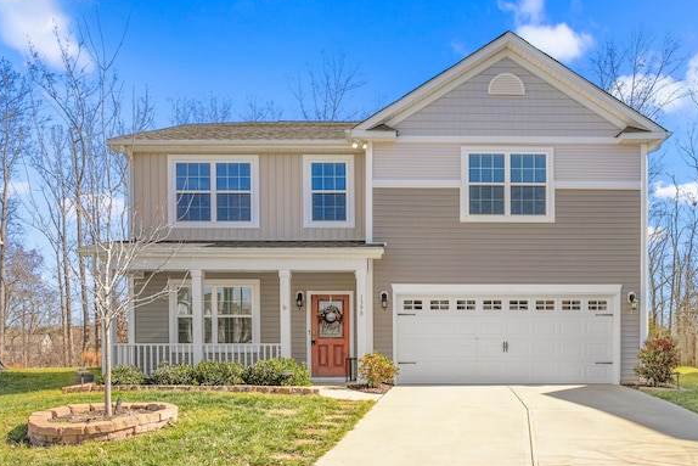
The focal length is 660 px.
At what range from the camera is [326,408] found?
35.2 feet

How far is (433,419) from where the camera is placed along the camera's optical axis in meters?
10.1

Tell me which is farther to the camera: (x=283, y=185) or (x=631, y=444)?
(x=283, y=185)

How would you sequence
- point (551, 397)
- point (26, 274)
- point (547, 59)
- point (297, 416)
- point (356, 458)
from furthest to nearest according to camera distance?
point (26, 274), point (547, 59), point (551, 397), point (297, 416), point (356, 458)

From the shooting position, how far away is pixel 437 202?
14724 millimetres

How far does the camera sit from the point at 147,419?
8.31 meters

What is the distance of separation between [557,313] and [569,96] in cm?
489

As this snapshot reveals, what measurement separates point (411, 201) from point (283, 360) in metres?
4.49

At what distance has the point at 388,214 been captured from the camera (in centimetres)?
1475

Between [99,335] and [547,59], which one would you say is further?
[99,335]

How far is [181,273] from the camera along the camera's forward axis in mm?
15220

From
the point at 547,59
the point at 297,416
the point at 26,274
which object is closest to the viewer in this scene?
the point at 297,416

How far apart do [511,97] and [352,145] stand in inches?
147

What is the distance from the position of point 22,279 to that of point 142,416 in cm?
2257

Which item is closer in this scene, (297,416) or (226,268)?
(297,416)

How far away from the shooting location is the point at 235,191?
50.5 feet

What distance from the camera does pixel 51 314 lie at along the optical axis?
1195 inches

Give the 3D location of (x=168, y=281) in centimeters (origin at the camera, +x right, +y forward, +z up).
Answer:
(-413, 1513, -111)

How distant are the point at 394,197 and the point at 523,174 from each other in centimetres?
293

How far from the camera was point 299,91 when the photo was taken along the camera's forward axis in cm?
2983

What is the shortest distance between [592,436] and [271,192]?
9.06 metres

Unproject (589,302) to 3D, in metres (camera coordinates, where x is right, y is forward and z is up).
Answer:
(5.41, 14.84, -1.56)

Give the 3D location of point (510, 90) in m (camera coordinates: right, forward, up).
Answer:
(3.62, 14.89, 3.20)
